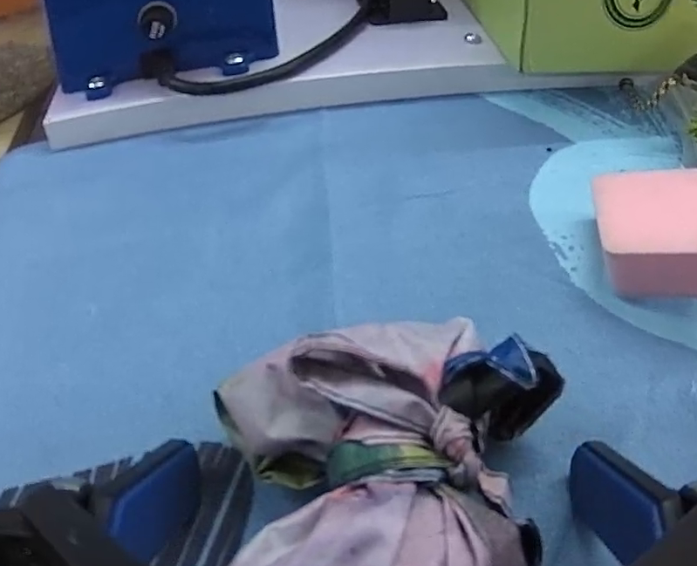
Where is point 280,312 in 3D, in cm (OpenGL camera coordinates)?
(-2.0, -0.9, -19.1)

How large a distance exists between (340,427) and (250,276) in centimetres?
8.5

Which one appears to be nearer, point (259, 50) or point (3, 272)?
point (3, 272)

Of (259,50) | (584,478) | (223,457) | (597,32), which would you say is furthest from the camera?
(259,50)

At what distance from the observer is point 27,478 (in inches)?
6.04

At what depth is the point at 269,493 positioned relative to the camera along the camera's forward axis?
0.152 metres

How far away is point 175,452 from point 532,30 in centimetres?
20.8

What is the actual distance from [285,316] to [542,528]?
0.094 metres

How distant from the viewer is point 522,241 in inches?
8.24

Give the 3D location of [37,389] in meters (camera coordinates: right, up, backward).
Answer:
(-0.092, -0.031, -0.174)

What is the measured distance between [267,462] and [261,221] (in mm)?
102

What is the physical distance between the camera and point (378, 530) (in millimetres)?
108

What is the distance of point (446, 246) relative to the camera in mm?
208

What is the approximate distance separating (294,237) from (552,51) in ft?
0.443

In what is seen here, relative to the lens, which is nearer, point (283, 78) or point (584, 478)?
point (584, 478)

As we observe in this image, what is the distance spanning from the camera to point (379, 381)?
129 mm

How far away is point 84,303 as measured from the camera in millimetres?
196

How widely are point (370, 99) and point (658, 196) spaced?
0.429 ft

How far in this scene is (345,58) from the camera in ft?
0.885

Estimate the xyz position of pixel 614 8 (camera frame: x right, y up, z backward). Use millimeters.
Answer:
(108, 115, -236)

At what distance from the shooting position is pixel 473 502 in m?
0.117

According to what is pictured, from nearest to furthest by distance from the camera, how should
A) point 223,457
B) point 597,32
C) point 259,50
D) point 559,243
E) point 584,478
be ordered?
point 584,478, point 223,457, point 559,243, point 597,32, point 259,50

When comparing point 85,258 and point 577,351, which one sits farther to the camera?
point 85,258
